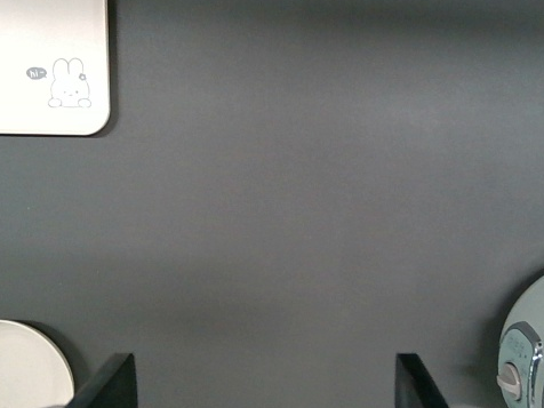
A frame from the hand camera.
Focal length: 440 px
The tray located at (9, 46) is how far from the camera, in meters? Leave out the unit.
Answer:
0.587
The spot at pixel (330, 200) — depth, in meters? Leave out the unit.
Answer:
0.563
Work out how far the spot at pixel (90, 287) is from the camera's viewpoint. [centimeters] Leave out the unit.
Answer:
61.6
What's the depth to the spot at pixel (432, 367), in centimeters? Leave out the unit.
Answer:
57.4
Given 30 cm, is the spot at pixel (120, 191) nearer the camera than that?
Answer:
Nope.
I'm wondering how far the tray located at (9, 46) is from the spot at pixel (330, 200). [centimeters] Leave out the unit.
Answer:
46.3
